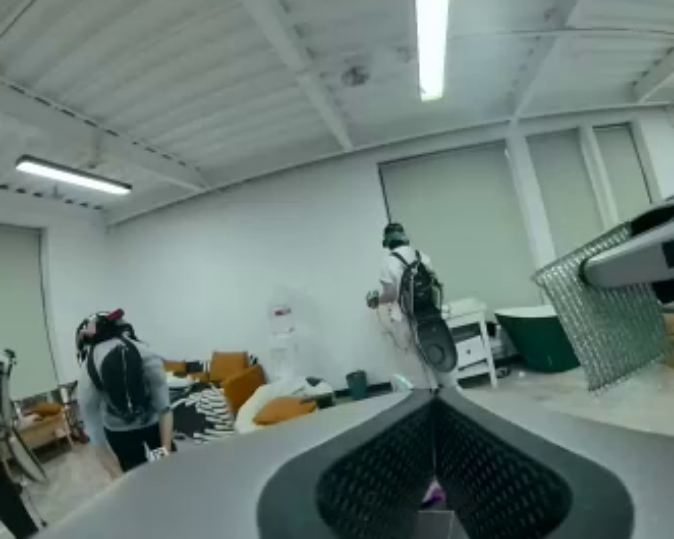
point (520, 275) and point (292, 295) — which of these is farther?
point (292, 295)

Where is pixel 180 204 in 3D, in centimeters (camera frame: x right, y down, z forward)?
(-214.9, -83.0, 413.2)

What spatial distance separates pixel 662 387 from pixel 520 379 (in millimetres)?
1269

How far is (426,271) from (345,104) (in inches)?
69.24

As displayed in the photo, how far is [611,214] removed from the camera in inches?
98.67

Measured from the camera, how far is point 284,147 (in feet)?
11.440

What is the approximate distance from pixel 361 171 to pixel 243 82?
1.662 m

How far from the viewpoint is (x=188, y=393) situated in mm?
3454

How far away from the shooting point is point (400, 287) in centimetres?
237.7

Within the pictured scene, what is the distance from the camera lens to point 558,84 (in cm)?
232.2

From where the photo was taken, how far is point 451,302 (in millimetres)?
3250

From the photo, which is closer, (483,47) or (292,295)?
(483,47)

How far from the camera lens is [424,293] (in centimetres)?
236.9

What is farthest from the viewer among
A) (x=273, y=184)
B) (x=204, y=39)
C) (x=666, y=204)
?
(x=273, y=184)

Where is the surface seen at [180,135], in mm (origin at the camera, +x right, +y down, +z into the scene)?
(-1578, -1245, 2835)

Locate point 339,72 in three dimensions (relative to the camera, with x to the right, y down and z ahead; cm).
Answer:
(-5.4, -155.7, 219.5)

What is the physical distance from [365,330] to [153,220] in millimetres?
3294

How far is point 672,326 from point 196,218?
5.155 meters

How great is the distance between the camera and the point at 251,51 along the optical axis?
1875mm

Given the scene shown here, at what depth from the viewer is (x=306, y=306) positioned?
359.3 cm

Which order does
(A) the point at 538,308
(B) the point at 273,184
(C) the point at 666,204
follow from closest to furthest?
(C) the point at 666,204 → (A) the point at 538,308 → (B) the point at 273,184

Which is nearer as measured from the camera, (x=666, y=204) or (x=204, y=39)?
(x=666, y=204)

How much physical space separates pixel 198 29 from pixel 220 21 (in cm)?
15.6
